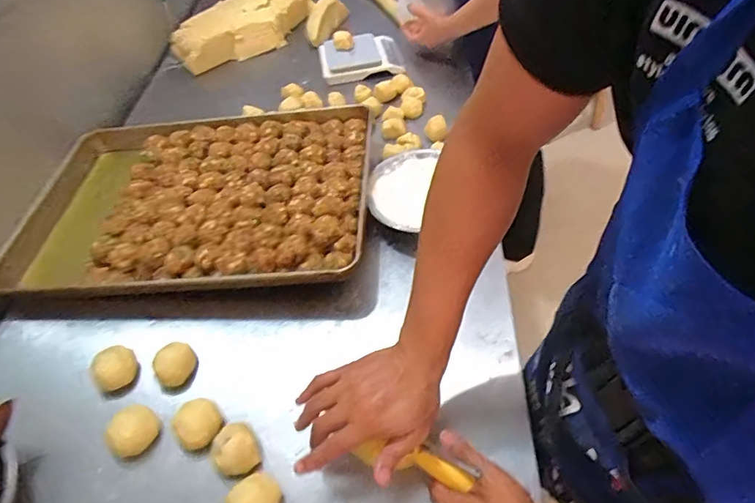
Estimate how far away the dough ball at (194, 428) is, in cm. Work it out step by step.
Opposite edges: (175, 436), (220, 411)
True size ≈ 6.5 cm
Size in the image = √((220 − 175)² + (436 − 411)²) = 51 px
Focal length ≈ 480 px
Depth = focal length × true size / size in the image = 480 × 6.5 / 51 = 61.2 cm
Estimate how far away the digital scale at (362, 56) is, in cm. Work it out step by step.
Opposite edges: (321, 65), (400, 51)
True size ≈ 18.9 cm
Size in the image = √((400 − 321)² + (65 − 51)²) = 80 px
Depth = focal length × true size / size in the image = 480 × 18.9 / 80 = 113.4 cm
